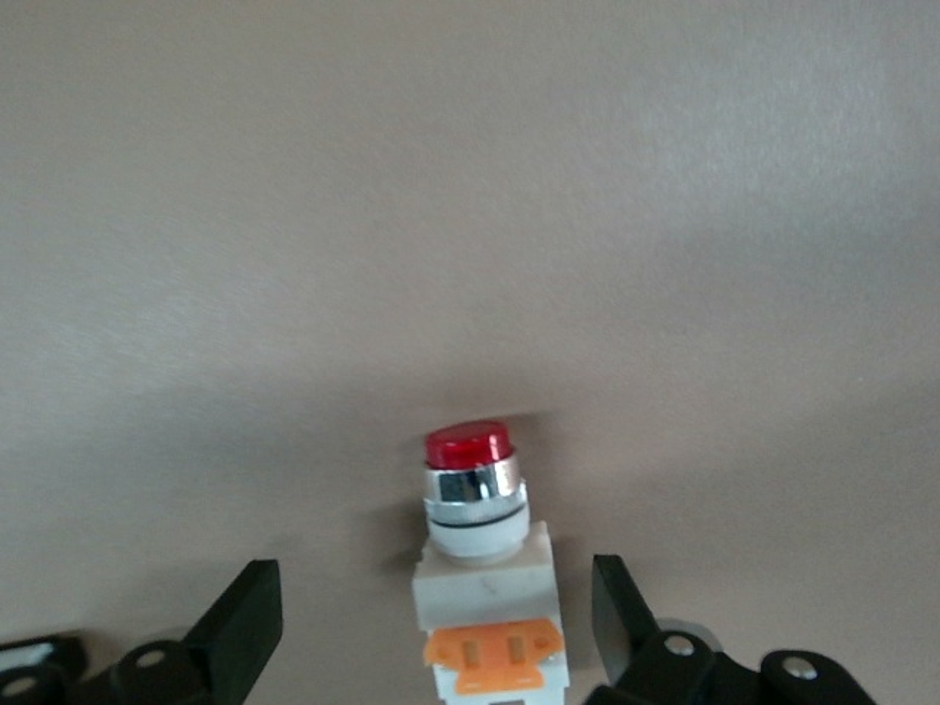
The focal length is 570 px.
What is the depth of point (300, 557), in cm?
17.8
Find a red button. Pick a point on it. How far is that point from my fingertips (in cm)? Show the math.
Where the fingertips would meet: pixel (438, 574), depth ≈ 16.4 cm
Red button: pixel (464, 447), depth ≈ 16.0 cm
Forward = object depth − fingertip depth = 16.0 − 16.4 = -0.4 cm
Right of the fingertips ≈ 0.8 cm
Down from the fingertips ≈ -3.8 cm
Straight-line distance = √(forward² + right² + down²) = √((-0.4)² + 0.8² + (-3.8)²) = 3.9 cm
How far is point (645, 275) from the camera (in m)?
0.161
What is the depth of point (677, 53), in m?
0.153
